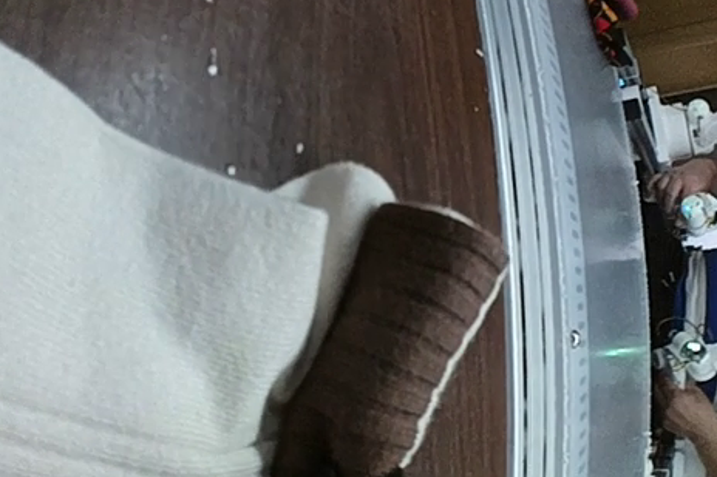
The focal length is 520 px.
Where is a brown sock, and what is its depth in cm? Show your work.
Location: (427, 274)
Opposite edges: (307, 373), (426, 425)
Span in pixels = sqrt((426 - 307)^2 + (425 - 373)^2) = 130 px
Actual span ≈ 2.4 cm
Depth = focal length * actual span / span in pixels = 520 * 2.4 / 130 = 9.6 cm
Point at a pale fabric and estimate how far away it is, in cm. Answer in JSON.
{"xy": [139, 294], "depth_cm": 7.5}
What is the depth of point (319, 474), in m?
0.09
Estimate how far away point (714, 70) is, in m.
2.24
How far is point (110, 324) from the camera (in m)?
0.07
